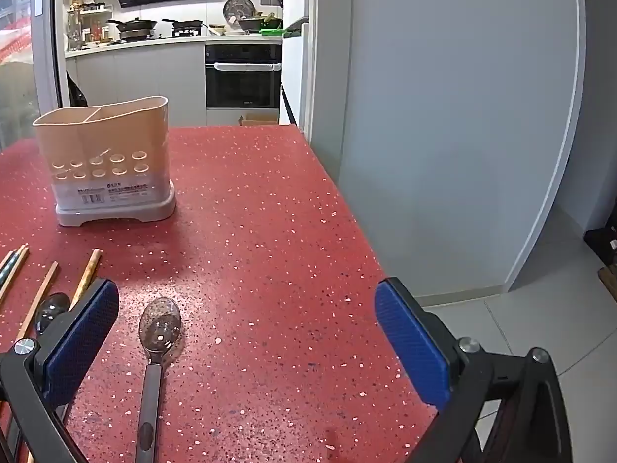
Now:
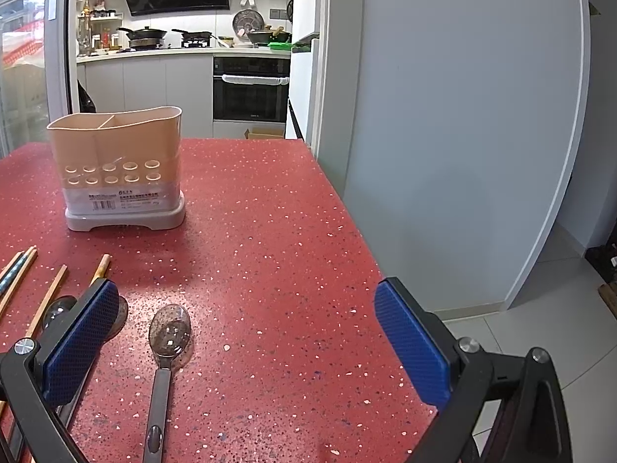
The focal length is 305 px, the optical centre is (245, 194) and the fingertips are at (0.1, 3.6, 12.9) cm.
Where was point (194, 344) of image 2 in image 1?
[184, 338]
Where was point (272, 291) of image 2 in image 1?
[264, 280]
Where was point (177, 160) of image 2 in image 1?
[164, 150]
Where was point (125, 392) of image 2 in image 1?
[117, 388]
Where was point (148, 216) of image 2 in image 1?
[138, 208]
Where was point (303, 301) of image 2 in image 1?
[296, 290]
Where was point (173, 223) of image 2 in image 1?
[163, 214]
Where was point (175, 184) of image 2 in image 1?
[163, 174]
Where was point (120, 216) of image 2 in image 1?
[110, 209]
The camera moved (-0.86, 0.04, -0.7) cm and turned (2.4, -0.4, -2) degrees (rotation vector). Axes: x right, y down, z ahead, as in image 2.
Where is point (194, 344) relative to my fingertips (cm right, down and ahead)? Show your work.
In image 1: (184, 338)
Lens distortion: noticeable, but triangulation still works here
With the camera's turn undone = (184, 338) rotated by (-2.4, 0.4, 2) degrees = (180, 351)
Disparity in x = 180 − 194 = -14 px
Pixels from centre = 180 − 245 = -65 px
Depth = (focal length × move right − pixels from centre × move ahead) ÷ disparity = (305 × (-0.86) − (-65) × (-0.7)) ÷ (-14) = (-262.3 − 45.5) ÷ (-14) = -307.8 ÷ (-14) = 22.0 cm
Right of the camera ≈ -4.1 cm
Down from the camera ≈ 11.9 cm
From the fingertips = (right, down, depth) − fingertips = (-4.1, 11.9, 22.0) − (0.1, 3.6, 12.9) = (-4.2, 8.3, 9.1) cm
Is that point where the fingertips would close? no
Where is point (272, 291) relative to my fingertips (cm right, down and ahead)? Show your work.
In image 1: (264, 280)
Lens distortion: small
With the camera's turn undone = (264, 280) rotated by (-2.4, 0.4, 2) degrees = (263, 295)
Disparity in x = 263 − 272 = -9 px, too small to triangulate
Depth by eye ≈ 27.0 cm
Right of the camera ≈ 2.5 cm
Down from the camera ≈ 8.9 cm
From the fingertips = (right, down, depth) − fingertips = (2.5, 8.9, 27.0) − (0.1, 3.6, 12.9) = (2.4, 5.3, 14.1) cm
Is that point where the fingertips would close? no
